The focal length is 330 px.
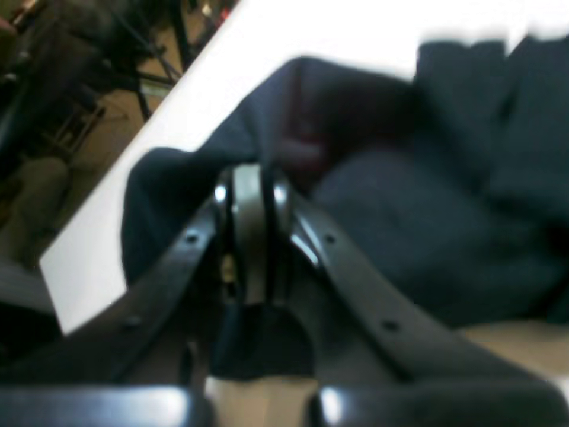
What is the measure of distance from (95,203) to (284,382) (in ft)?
1.282

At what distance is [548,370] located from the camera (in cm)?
17.7

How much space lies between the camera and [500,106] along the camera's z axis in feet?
0.728

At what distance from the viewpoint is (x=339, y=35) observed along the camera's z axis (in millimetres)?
380

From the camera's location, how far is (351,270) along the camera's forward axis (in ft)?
0.234

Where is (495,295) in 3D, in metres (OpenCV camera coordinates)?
(0.107, 0.042, 0.173)

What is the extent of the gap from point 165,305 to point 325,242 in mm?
40

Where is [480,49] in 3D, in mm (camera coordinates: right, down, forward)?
(149, -125, 256)

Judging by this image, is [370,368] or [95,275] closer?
[370,368]

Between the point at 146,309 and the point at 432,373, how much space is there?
49 mm

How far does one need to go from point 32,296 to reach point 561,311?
94.2cm

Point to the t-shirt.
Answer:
(416, 207)

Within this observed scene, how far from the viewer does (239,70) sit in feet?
1.463

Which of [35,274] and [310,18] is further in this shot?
[35,274]

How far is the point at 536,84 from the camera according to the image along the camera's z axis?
220 millimetres

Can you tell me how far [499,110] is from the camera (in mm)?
221

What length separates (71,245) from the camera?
0.443 m

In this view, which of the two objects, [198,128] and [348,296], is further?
[198,128]
